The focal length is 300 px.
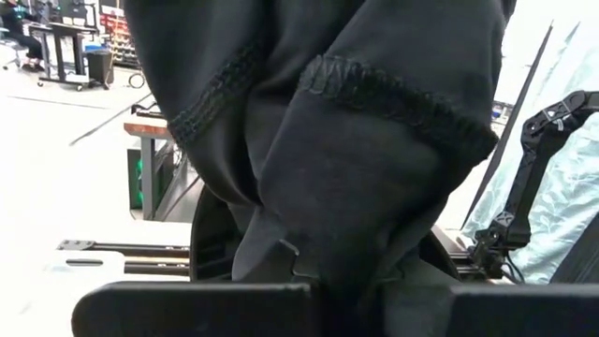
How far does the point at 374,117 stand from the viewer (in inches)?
2.51

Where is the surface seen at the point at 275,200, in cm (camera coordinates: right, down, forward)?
(-0.6, 0.7, 7.3)

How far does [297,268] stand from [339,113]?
34mm

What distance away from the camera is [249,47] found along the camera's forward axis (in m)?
0.073

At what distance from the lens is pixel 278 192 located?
0.236 ft

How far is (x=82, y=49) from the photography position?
416.4cm

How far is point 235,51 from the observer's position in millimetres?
73

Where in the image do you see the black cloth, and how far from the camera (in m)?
(346,257), 0.066 m

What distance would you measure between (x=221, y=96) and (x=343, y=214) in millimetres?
42

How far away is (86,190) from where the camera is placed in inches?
90.71

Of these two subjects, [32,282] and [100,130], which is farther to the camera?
[100,130]

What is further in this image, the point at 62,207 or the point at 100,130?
the point at 100,130

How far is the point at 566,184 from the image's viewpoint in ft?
6.386

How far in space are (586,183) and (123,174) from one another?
3363 mm

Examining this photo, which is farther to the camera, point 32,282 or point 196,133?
point 32,282

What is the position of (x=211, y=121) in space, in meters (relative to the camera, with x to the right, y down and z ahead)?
(-0.023, -0.013, 0.078)

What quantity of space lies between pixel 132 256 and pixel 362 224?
0.681 meters

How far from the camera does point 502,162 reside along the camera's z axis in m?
2.450
